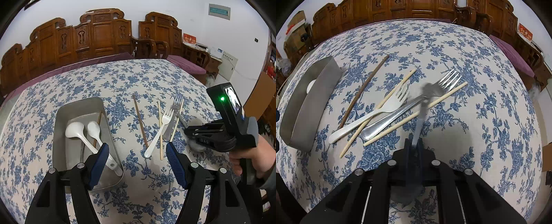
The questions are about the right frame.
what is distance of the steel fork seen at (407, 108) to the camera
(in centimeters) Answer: 15.1 centimeters
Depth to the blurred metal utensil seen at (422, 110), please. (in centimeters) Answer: 14.7 centimeters
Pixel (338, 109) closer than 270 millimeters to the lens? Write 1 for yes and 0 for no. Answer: 1
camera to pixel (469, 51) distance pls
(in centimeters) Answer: 22.7 centimeters
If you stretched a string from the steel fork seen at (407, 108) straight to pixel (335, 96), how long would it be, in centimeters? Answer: 15.2 centimeters
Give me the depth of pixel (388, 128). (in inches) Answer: 5.3 inches
